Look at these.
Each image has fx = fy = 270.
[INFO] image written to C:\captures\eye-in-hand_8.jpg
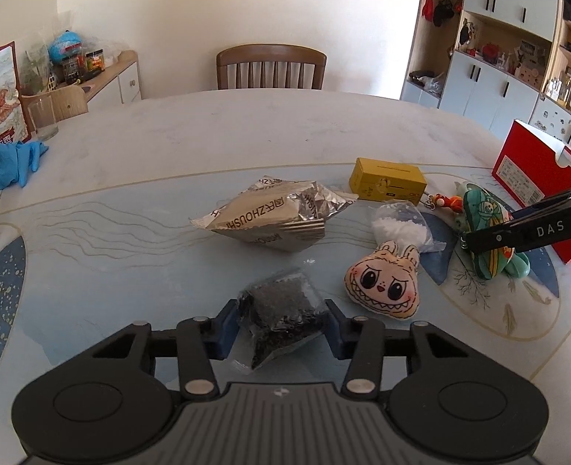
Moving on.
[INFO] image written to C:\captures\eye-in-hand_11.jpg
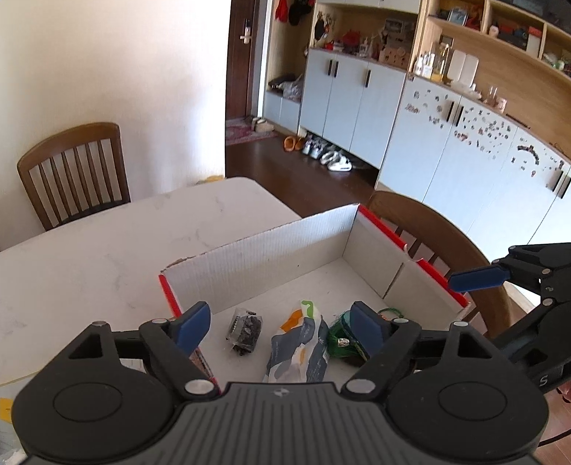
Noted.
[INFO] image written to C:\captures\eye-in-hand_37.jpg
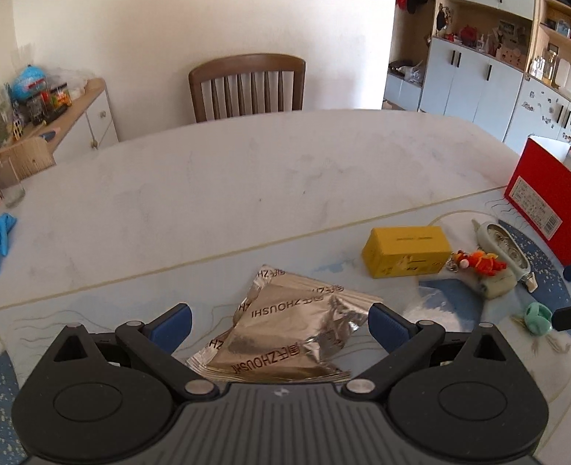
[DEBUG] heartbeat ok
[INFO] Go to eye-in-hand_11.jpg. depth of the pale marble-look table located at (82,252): 0.382 meters
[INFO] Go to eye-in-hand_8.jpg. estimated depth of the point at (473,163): 0.376 meters
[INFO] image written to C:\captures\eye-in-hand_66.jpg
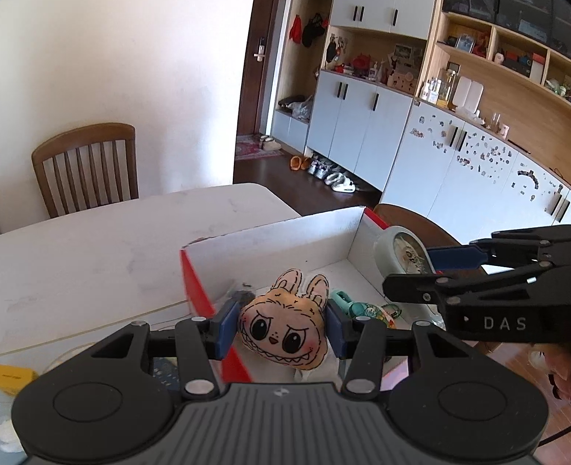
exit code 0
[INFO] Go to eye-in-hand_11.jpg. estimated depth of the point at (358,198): 2.012 meters
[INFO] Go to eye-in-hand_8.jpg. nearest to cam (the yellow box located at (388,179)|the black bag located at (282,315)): the black bag
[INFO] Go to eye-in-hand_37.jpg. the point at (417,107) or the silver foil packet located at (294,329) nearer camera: the silver foil packet located at (294,329)
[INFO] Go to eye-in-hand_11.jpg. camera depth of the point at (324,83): 2.104 meters
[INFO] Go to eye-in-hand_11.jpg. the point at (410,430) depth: 0.041 meters
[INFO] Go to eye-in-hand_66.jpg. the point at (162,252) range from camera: 0.414 meters
